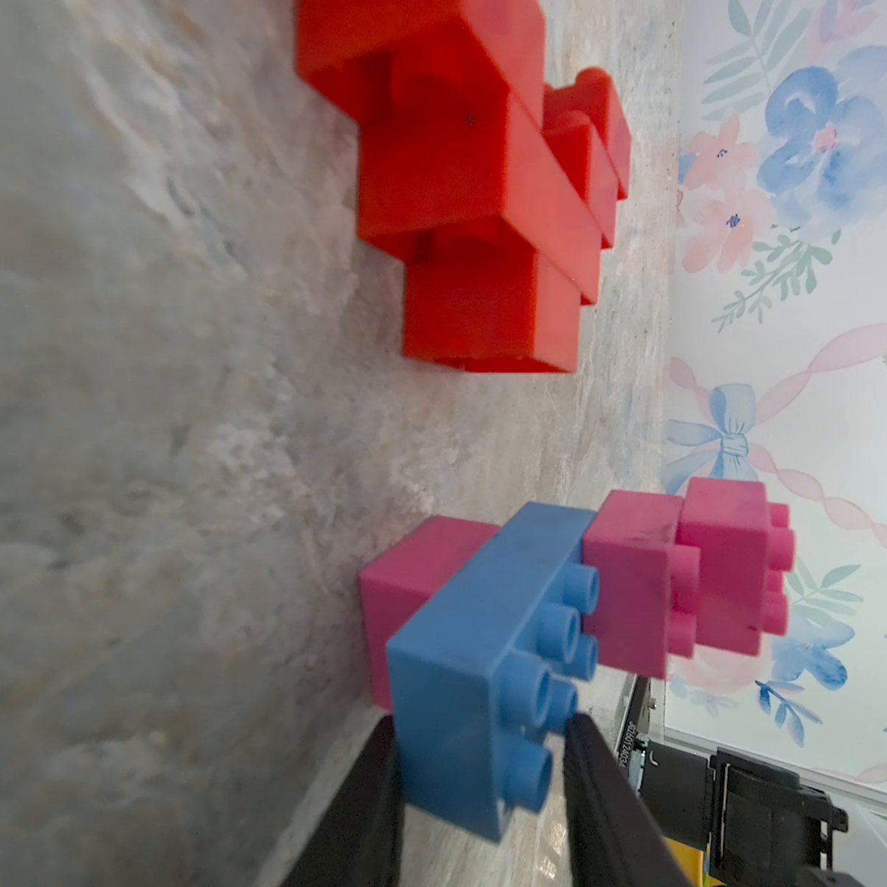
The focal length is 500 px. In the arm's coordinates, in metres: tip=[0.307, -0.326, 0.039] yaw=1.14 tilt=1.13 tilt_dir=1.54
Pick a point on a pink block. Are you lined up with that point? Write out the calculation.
Pink block: pixel (418, 565)
Spot straight below the gripper: (386, 698)
Error right in the picture ≈ 0.003 m
Error up in the picture ≈ 0.028 m
Picture right, in the arm's axes = (cos(yaw), sin(yaw)) = (cos(1.14), sin(1.14)) = (0.418, 0.909)
Picture up, in the arm's axes = (-sin(yaw), cos(yaw)) = (-0.909, 0.418)
Move = error right * picture right + error up * picture up = 0.003 * (0.418, 0.909) + 0.028 * (-0.909, 0.418) = (-0.024, 0.014) m
Target = tip + move = (0.307, -0.326) + (-0.024, 0.014) = (0.283, -0.312) m
Distance to move = sqrt((-0.024)^2 + 0.014^2) = 0.028 m
Lined up (within 0.02 m)? 0.028 >= 0.02, so no
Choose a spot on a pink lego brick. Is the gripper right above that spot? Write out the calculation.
Pink lego brick: pixel (640, 623)
Spot straight below the gripper: (386, 698)
Error right in the picture ≈ 0.030 m
Error up in the picture ≈ 0.013 m
Picture right, in the arm's axes = (cos(yaw), sin(yaw)) = (cos(1.14), sin(1.14)) = (0.418, 0.909)
Picture up, in the arm's axes = (-sin(yaw), cos(yaw)) = (-0.909, 0.418)
Move = error right * picture right + error up * picture up = 0.030 * (0.418, 0.909) + 0.013 * (-0.909, 0.418) = (0.001, 0.033) m
Target = tip + move = (0.307, -0.326) + (0.001, 0.033) = (0.308, -0.293) m
Distance to move = sqrt(0.001^2 + 0.033^2) = 0.033 m
Lined up (within 0.02 m)? 0.033 >= 0.02, so no
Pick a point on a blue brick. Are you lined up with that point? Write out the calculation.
Blue brick: pixel (477, 651)
Spot straight below the gripper: (386, 698)
Error right in the picture ≈ -0.017 m (measured parallel to the ground, though from here the point appears right of the landing spot)
Error up in the picture ≈ 0.024 m
Picture right, in the arm's axes = (cos(yaw), sin(yaw)) = (cos(1.14), sin(1.14)) = (0.418, 0.909)
Picture up, in the arm's axes = (-sin(yaw), cos(yaw)) = (-0.909, 0.418)
Move = error right * picture right + error up * picture up = -0.017 * (0.418, 0.909) + 0.024 * (-0.909, 0.418) = (-0.029, -0.005) m
Target = tip + move = (0.307, -0.326) + (-0.029, -0.005) = (0.278, -0.331) m
Distance to move = sqrt((-0.029)^2 + (-0.005)^2) = 0.029 m
Lined up (within 0.02 m)? 0.029 >= 0.02, so no
